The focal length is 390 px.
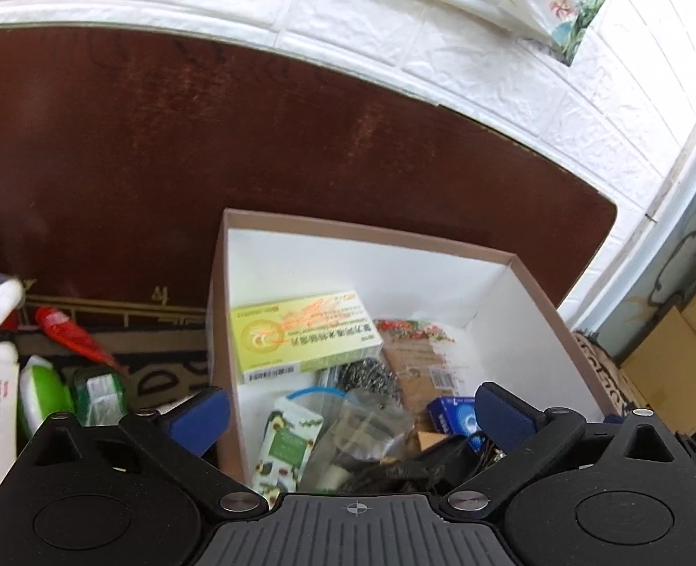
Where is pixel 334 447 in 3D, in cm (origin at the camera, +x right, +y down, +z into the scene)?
(-1.0, 11.3, 25.2)

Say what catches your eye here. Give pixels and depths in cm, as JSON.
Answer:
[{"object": "green hand cream tube", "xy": [289, 450], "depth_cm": 24.0}, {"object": "brown cardboard box", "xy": [370, 231], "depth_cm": 31.9}, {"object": "red tube", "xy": [71, 335], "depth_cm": 25.6}]

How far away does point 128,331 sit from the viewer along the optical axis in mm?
301

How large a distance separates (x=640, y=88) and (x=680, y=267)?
2.375ft

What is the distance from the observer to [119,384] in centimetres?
21.9

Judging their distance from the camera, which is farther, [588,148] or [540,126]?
[588,148]

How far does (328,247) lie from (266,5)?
0.642ft

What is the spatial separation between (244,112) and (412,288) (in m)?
0.232

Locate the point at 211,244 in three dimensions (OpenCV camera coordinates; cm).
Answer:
(-10.8, -3.1, 29.5)

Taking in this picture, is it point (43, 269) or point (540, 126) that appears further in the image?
point (540, 126)

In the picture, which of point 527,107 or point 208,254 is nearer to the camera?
point 208,254

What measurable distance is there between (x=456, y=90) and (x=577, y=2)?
0.141 m

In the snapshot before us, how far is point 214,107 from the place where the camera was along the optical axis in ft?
0.748

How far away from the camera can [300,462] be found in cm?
23.8

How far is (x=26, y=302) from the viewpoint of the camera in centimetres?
25.3

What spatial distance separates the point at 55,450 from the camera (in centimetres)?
6.9

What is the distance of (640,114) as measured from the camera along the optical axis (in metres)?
0.396

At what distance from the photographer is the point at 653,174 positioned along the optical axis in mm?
502
